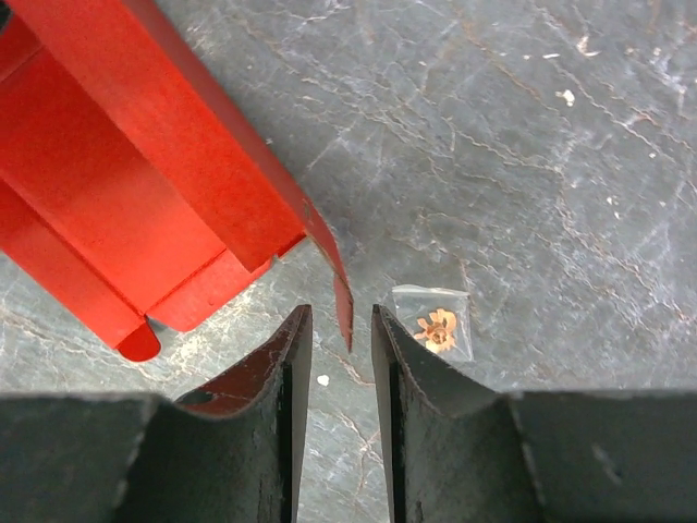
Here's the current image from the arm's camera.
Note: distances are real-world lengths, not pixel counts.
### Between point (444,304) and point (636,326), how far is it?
~13.1 cm

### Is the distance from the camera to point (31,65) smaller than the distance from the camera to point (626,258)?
yes

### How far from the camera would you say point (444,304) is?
~24.4 cm

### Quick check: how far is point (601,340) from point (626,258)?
~5.4 cm

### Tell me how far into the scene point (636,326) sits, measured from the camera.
~26.8 cm

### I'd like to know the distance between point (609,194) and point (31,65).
~29.3 cm

